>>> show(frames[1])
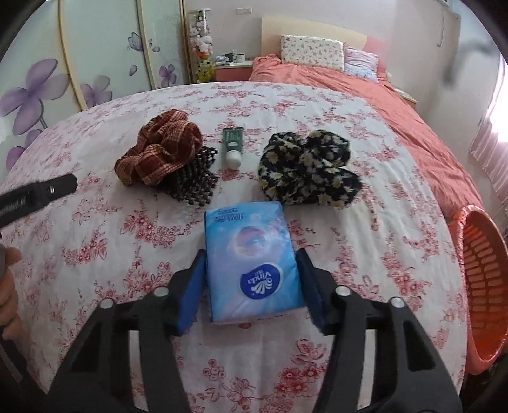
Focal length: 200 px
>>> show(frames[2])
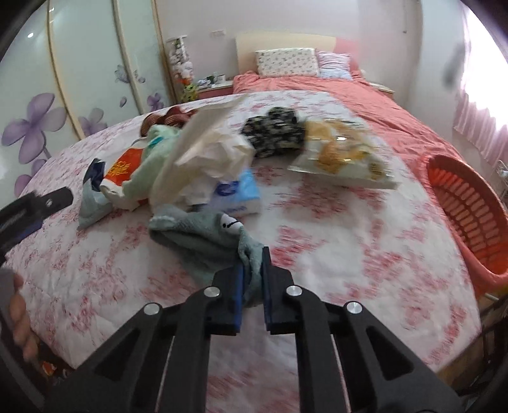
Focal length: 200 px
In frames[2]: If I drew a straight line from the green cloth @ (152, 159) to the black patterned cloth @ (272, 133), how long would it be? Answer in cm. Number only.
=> 12.4
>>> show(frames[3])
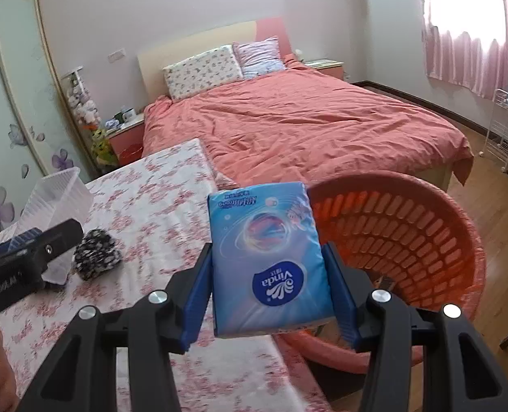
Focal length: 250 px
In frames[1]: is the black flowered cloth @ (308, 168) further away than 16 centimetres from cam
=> No
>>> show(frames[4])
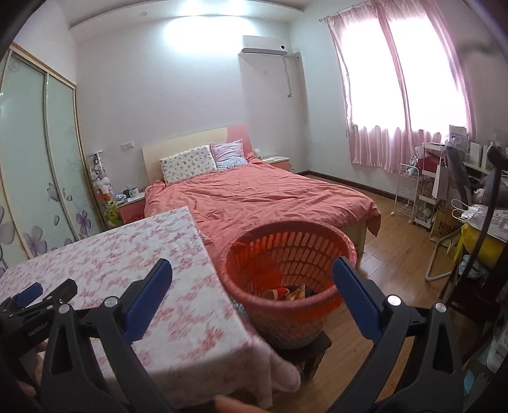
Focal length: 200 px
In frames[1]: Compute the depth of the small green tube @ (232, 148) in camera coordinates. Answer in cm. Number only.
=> 18.2
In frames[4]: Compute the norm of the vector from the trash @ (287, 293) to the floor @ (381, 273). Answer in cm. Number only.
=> 97.5
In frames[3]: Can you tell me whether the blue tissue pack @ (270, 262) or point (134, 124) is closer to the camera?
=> blue tissue pack @ (270, 262)
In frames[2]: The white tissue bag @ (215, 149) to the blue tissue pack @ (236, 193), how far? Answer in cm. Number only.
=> 4.0
